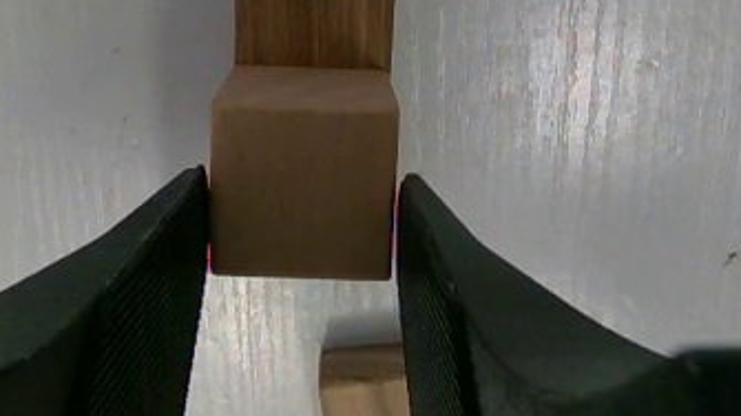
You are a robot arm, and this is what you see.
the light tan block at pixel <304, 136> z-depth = 137 mm
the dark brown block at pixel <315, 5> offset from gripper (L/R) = right 2 mm
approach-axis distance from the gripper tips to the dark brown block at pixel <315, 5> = 32 mm
